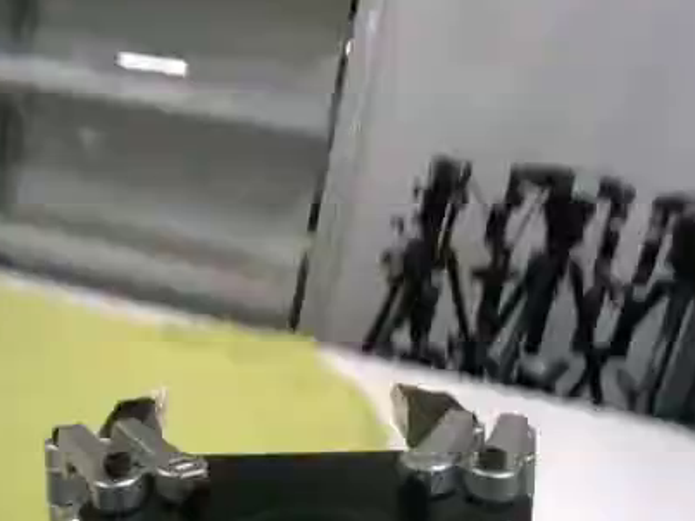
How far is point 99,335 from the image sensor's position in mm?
427

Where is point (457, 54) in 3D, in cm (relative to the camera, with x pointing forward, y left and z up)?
(114.7, -20.6, 39.4)

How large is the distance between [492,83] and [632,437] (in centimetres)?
83.9

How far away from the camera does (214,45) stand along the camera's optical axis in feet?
3.666

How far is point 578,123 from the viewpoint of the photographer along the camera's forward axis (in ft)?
3.774

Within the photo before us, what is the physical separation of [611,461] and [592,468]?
0.074 feet

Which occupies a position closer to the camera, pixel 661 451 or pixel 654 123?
pixel 661 451

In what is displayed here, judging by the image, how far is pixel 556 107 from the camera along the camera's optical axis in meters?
1.149

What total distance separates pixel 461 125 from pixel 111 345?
905 millimetres

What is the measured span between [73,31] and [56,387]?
1.041 m

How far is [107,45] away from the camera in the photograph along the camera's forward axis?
1.136 metres

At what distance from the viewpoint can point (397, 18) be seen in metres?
1.139

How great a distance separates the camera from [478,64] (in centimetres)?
114.7

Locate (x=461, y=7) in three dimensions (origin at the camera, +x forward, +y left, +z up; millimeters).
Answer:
(1134, -210, 477)

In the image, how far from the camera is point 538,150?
1.156 meters

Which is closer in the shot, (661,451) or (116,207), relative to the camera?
(661,451)

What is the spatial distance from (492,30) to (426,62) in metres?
0.131

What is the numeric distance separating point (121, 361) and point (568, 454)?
32.3 centimetres

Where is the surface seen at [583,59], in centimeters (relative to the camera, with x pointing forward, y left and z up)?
(113.9, -43.4, 37.2)

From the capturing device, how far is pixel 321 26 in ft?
3.642
